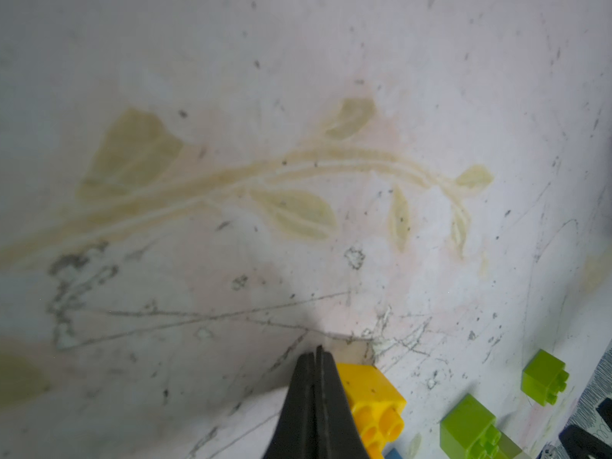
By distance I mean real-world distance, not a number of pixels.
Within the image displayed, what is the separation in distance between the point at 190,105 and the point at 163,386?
7.0cm

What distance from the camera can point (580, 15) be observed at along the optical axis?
0.379 ft

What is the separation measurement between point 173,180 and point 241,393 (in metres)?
0.068

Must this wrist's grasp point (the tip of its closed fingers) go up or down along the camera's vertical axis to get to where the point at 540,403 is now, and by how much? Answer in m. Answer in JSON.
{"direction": "down", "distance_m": 0.104}

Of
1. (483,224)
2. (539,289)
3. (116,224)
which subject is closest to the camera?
(116,224)

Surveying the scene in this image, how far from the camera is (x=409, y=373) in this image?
0.446ft

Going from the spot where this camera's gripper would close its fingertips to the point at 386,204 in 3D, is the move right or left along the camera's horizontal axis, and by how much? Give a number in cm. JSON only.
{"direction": "right", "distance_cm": 2.6}

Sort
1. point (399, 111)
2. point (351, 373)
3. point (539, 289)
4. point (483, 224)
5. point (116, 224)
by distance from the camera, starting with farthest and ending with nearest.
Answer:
point (539, 289) → point (483, 224) → point (351, 373) → point (399, 111) → point (116, 224)

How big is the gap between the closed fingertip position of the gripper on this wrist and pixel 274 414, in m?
0.022

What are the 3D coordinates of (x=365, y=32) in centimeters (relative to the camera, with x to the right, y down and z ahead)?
(1.7, -5.1, 7.0)

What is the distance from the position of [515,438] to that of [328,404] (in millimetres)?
384

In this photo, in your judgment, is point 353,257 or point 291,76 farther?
point 353,257

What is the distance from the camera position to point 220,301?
0.074m

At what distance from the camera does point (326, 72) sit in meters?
0.068

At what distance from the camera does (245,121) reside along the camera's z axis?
63mm

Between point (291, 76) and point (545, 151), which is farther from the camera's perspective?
point (545, 151)

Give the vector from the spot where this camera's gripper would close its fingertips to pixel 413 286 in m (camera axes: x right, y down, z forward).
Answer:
(0.045, -0.024, 0.019)

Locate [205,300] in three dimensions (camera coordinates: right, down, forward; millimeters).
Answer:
(-27, 18, 72)

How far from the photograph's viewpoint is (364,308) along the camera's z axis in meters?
0.104

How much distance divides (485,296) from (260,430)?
14.2 centimetres

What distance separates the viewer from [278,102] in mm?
65

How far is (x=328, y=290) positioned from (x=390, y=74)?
6.9cm

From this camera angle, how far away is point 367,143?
0.266 ft

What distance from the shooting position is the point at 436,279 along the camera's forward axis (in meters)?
0.123

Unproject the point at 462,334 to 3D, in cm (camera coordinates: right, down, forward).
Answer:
(9.5, 6.0, 15.3)

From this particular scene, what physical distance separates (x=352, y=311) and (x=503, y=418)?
0.905 feet

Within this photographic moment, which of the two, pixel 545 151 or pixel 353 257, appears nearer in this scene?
pixel 353 257
